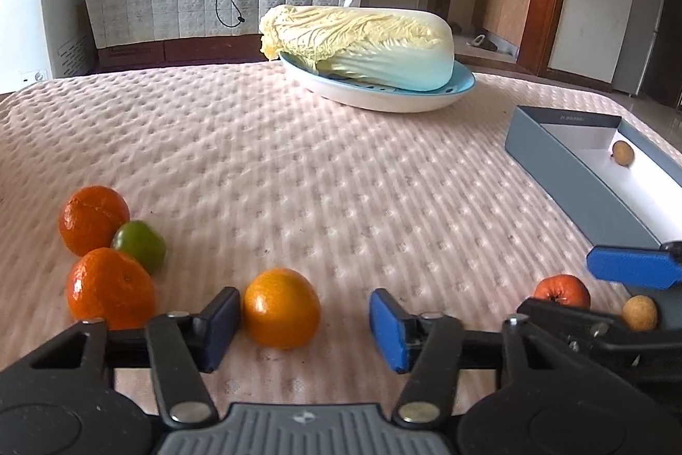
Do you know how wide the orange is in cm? 3.2 centimetres
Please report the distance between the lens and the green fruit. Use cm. 17.0 centimetres
